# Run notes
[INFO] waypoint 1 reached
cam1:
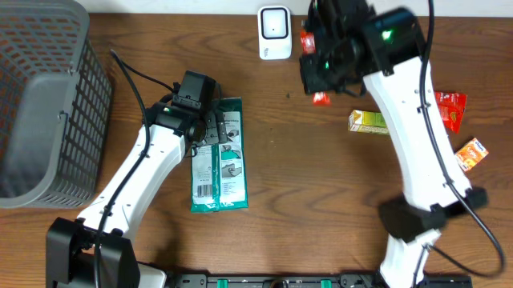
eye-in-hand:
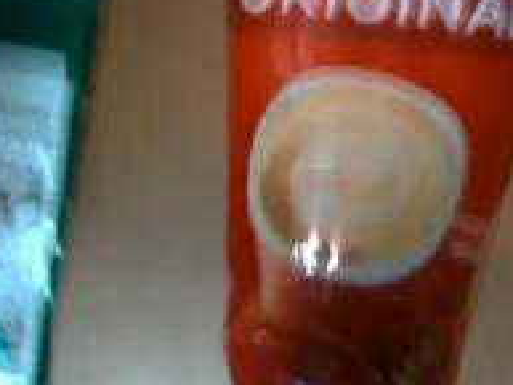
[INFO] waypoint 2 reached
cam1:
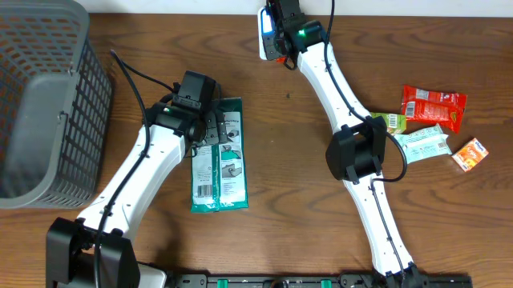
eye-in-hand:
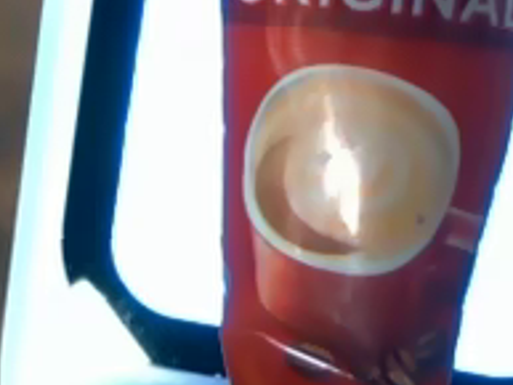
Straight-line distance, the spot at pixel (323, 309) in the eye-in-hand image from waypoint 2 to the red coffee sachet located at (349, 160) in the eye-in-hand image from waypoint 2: 13 mm.
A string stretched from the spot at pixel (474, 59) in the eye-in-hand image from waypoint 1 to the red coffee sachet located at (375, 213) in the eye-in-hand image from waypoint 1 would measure 15 mm.
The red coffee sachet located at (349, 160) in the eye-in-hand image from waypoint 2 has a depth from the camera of 69 mm.
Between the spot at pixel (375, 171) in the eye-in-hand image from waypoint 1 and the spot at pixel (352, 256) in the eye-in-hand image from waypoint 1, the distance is 7 mm.
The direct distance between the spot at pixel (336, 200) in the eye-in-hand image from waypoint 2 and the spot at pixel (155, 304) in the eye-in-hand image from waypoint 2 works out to 48 mm.
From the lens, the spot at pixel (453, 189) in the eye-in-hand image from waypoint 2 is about 70 mm away.
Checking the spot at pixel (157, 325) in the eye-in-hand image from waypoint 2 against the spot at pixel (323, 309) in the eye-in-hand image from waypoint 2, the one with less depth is the spot at pixel (323, 309) in the eye-in-hand image from waypoint 2.
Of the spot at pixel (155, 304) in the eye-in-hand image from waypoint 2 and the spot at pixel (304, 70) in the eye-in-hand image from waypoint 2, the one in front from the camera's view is the spot at pixel (304, 70) in the eye-in-hand image from waypoint 2.
